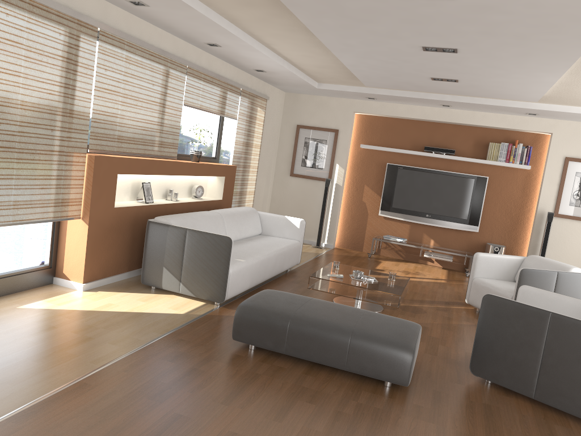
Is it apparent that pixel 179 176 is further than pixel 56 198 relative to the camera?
Yes

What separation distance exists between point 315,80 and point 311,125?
121 cm

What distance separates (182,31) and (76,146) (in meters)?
1.67

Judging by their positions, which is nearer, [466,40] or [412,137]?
[466,40]

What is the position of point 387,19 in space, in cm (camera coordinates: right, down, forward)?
(71, -145, 368)

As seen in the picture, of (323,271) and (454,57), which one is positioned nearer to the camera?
(454,57)

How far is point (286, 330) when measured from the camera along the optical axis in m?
3.48

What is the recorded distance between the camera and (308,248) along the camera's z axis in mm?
8198

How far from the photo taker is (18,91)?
3594mm

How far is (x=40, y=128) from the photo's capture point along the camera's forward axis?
12.6 ft

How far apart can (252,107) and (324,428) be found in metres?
5.51

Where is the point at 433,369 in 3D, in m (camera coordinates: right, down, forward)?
(1.08, 1.14, 3.79)

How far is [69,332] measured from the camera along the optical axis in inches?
138

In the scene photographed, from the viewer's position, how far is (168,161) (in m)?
5.42

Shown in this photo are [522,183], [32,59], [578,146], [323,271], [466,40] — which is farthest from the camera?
[522,183]

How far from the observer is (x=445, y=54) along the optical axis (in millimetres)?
4456

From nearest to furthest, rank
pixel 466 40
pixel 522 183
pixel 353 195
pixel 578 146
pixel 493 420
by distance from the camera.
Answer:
pixel 493 420
pixel 466 40
pixel 578 146
pixel 522 183
pixel 353 195

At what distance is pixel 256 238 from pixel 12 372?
12.1 feet

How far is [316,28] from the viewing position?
4.19m

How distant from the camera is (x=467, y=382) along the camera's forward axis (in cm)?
363

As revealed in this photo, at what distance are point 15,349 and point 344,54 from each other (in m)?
3.83

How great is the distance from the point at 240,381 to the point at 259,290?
215 centimetres

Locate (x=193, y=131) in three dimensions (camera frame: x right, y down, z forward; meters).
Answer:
(-1.25, -1.11, 6.48)
